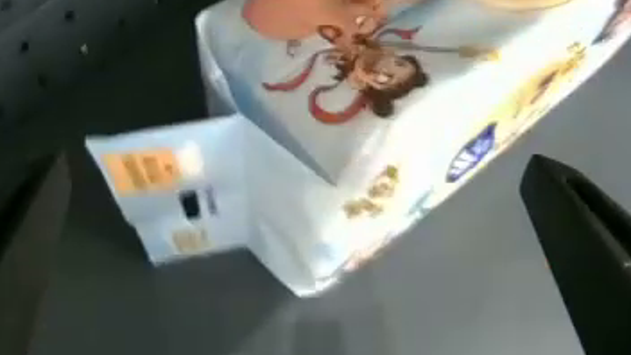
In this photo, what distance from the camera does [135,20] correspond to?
310 millimetres

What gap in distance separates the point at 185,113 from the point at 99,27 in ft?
0.204

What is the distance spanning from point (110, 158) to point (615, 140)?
0.233m

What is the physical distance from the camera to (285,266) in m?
0.235

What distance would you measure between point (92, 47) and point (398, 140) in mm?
198

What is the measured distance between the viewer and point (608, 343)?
4.15 inches

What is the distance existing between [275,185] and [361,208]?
2.8 centimetres

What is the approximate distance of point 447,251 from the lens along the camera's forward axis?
10.25 inches

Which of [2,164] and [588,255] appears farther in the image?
[2,164]

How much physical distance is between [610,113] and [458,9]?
0.144 meters

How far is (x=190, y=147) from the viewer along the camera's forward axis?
0.175 metres

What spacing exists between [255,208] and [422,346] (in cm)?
8.9

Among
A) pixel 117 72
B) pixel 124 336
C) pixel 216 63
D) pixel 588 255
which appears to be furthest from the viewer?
pixel 117 72

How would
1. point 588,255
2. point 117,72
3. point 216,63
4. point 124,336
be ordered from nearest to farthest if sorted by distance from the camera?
point 588,255 < point 216,63 < point 124,336 < point 117,72

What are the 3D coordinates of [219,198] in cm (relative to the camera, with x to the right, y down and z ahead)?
(-3.4, 0.8, 20.8)

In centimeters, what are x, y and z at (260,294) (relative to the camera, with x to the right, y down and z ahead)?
(-2.4, 5.0, 24.8)

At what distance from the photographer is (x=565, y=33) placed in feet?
0.636

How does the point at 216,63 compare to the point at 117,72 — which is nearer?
the point at 216,63

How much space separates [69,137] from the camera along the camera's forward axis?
28.4cm

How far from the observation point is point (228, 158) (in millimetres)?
185

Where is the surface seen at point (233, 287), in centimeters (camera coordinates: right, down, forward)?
(-3.5, 4.7, 24.9)

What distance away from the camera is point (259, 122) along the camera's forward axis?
0.174m
